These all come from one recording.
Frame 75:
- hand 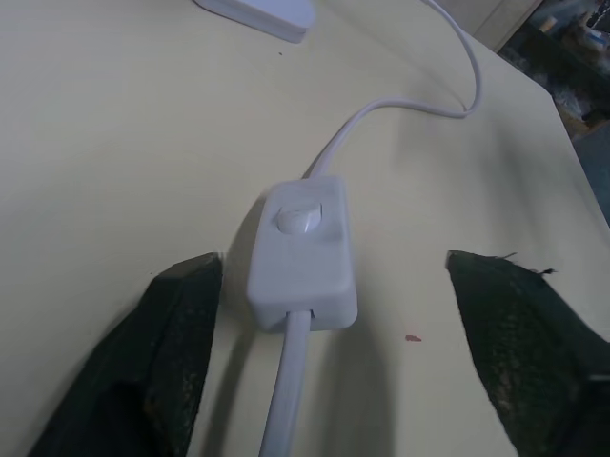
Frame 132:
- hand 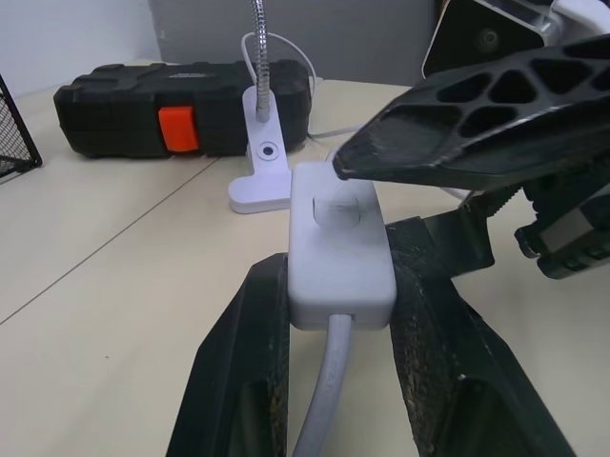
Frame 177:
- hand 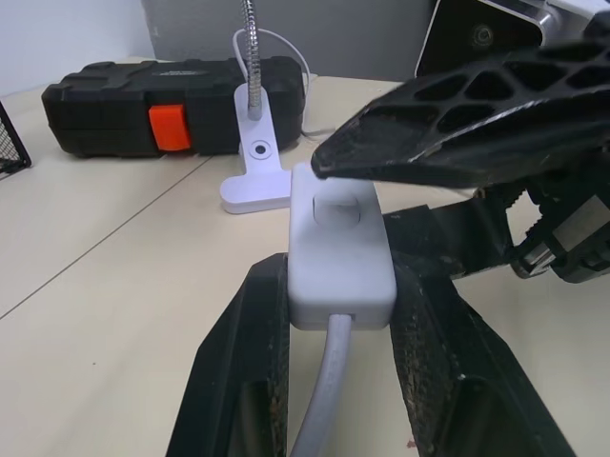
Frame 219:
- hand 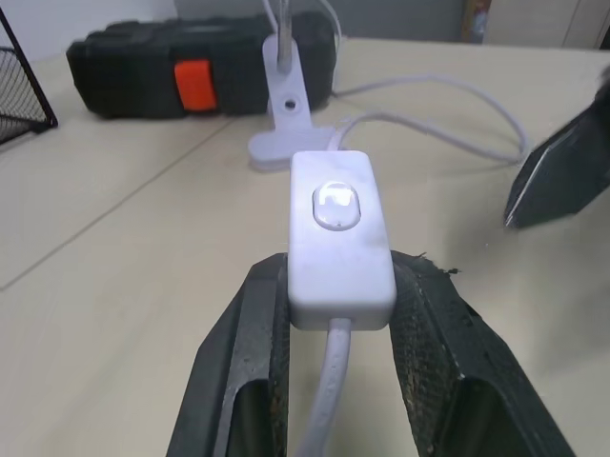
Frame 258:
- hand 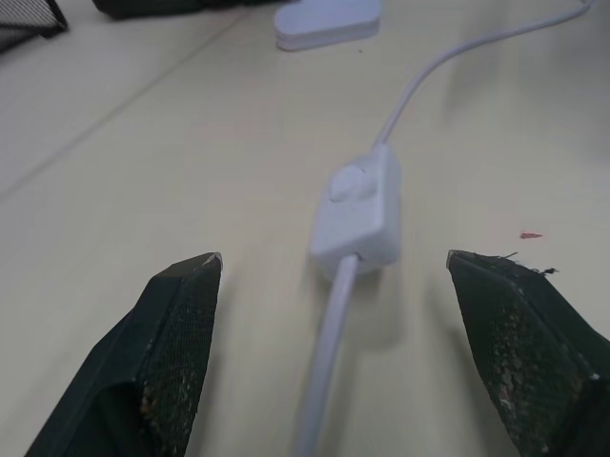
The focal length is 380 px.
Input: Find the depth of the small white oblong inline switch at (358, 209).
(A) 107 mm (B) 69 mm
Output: (A)
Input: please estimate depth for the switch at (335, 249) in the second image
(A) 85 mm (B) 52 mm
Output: (A)
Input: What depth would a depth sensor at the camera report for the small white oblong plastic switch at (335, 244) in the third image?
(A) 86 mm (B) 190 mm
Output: (A)
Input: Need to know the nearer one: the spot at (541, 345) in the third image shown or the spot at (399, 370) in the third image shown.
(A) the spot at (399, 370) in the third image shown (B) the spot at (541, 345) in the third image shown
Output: (A)
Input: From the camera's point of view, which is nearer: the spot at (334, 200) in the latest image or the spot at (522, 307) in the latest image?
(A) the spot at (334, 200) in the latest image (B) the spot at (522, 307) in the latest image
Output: (B)
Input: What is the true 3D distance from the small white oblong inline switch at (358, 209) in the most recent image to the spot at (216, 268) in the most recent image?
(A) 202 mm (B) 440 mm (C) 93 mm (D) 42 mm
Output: (D)
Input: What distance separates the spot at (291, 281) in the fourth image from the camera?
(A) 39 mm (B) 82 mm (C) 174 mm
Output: (B)
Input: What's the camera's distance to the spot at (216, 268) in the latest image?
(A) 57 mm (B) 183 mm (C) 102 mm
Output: (C)
